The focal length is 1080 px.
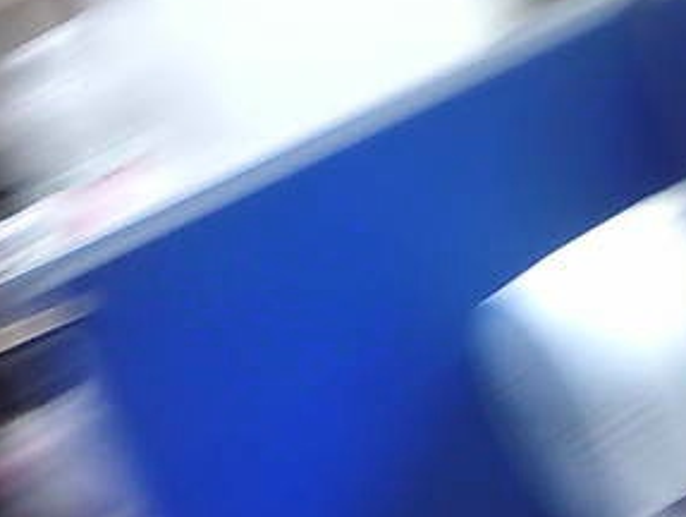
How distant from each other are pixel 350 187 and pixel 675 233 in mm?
247

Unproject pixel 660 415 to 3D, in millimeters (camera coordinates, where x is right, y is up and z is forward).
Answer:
(217, -106, 747)

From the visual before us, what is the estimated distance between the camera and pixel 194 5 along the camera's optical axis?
1.771 meters

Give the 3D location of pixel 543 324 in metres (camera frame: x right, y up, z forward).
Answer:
(0.145, -0.047, 0.789)

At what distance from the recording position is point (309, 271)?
831 mm

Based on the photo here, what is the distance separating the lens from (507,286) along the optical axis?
868 mm

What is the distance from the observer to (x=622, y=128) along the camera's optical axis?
2.951 ft

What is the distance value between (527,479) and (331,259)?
23.5 centimetres

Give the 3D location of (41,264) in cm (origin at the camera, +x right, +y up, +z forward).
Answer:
(-21.1, -0.3, 77.8)

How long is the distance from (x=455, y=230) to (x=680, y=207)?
0.175 meters

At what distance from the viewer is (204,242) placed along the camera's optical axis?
81.1 cm

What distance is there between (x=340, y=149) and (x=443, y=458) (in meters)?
0.251

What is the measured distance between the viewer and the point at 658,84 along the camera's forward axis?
91.3cm

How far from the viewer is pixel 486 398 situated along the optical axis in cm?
86.5

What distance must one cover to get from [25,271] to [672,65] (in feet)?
1.758

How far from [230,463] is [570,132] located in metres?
0.376

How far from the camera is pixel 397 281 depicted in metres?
0.849

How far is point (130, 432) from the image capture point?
791 mm
